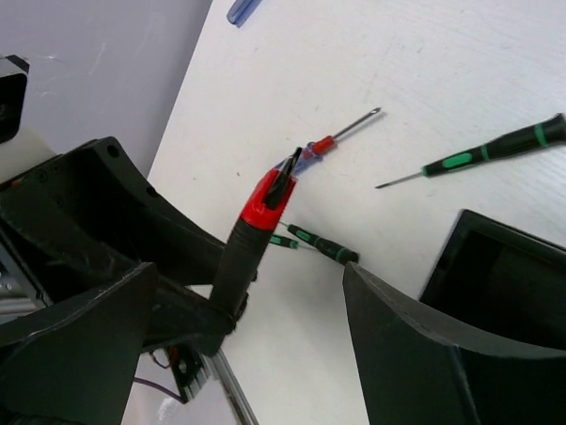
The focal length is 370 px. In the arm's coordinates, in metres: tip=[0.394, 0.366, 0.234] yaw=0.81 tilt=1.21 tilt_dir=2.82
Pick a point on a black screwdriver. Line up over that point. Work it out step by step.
Black screwdriver: at (535, 136)
Spot straight below the gripper: (460, 274)
Gap right in the picture ≈ 0.060 m
Gap up in the picture ≈ 0.091 m
Picture right, in the arm's axes = (cos(yaw), sin(yaw)) = (cos(0.81), sin(0.81)) = (0.689, 0.724)
Picture up, in the arm's axes = (-sin(yaw), cos(yaw)) = (-0.724, 0.689)
Move = gap right · picture right + gap up · picture up = 0.060 · (0.689, 0.724) + 0.091 · (-0.724, 0.689) = (-0.025, 0.106) m
Target = tip + move = (0.394, 0.366) + (-0.025, 0.106) = (0.369, 0.472) m
Length of the move = √((-0.025)² + 0.106²) = 0.109 m
Lined up before the move (within 0.02 m)? 0.109 ≥ 0.02, so no
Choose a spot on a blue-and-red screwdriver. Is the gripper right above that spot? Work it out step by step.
Blue-and-red screwdriver: at (314, 150)
Spot straight below the gripper: (460, 274)
Gap right in the picture ≈ -0.132 m
Gap up in the picture ≈ 0.130 m
Picture right, in the arm's axes = (cos(yaw), sin(yaw)) = (cos(0.81), sin(0.81)) = (0.689, 0.724)
Picture up, in the arm's axes = (-sin(yaw), cos(yaw)) = (-0.724, 0.689)
Move = gap right · picture right + gap up · picture up = -0.132 · (0.689, 0.724) + 0.130 · (-0.724, 0.689) = (-0.185, -0.006) m
Target = tip + move = (0.394, 0.366) + (-0.185, -0.006) = (0.209, 0.360) m
Length of the move = √((-0.185)² + (-0.006)²) = 0.185 m
Lined up (within 0.02 m)? 0.185 ≥ 0.02, so no
